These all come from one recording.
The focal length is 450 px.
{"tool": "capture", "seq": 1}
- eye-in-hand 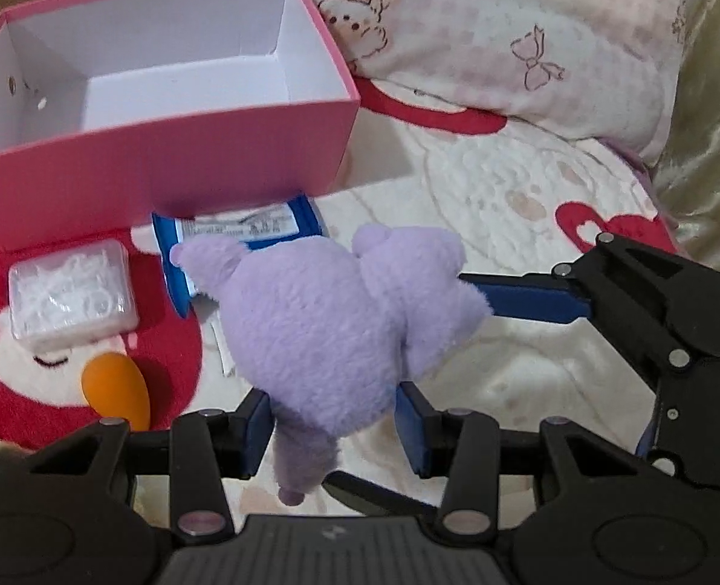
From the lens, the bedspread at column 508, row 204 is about 41 centimetres away.
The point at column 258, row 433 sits 11 centimetres from the camera.
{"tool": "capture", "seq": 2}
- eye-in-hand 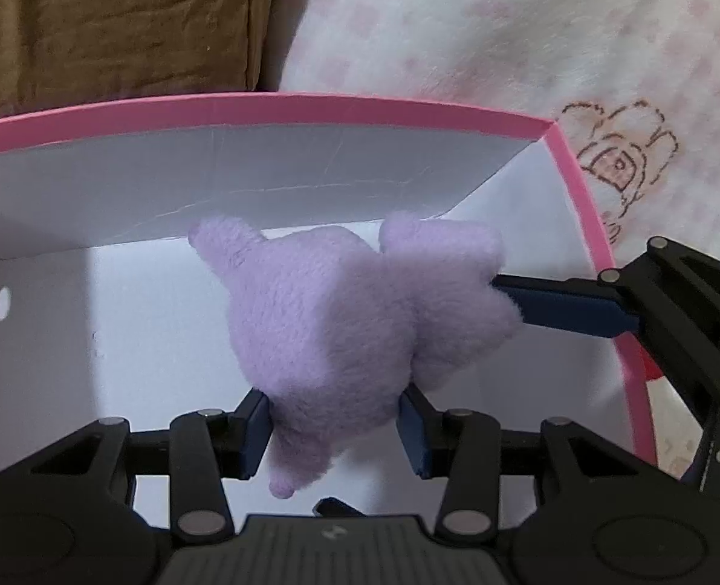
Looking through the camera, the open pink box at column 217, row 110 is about 14 centimetres away.
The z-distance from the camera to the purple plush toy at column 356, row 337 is 13 centimetres.
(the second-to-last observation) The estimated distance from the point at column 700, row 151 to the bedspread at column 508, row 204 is 58 centimetres.
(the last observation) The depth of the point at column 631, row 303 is 13 centimetres.
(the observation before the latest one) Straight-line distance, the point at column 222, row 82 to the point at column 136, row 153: 19 centimetres.
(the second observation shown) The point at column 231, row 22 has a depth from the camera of 15 centimetres.
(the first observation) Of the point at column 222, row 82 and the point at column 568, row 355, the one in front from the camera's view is the point at column 568, row 355.
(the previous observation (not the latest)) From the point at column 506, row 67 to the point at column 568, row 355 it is 30 centimetres.
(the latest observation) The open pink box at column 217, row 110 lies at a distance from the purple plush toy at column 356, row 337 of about 9 centimetres.
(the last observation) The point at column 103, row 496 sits 6 centimetres from the camera.
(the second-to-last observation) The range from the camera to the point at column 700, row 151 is 64 centimetres.
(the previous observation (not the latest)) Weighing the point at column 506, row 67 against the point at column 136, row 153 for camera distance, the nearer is the point at column 136, row 153.
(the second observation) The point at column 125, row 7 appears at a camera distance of 12 centimetres.
